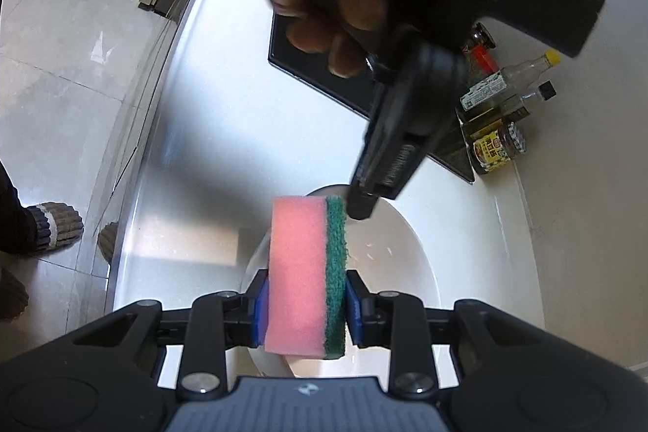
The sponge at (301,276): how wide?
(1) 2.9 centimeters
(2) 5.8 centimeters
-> (1) 2.9 centimeters
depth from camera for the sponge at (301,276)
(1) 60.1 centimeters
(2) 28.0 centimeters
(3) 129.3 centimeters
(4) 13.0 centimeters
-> (4) 13.0 centimeters
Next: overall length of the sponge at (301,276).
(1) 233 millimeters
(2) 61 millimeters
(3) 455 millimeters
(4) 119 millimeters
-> (2) 61 millimeters
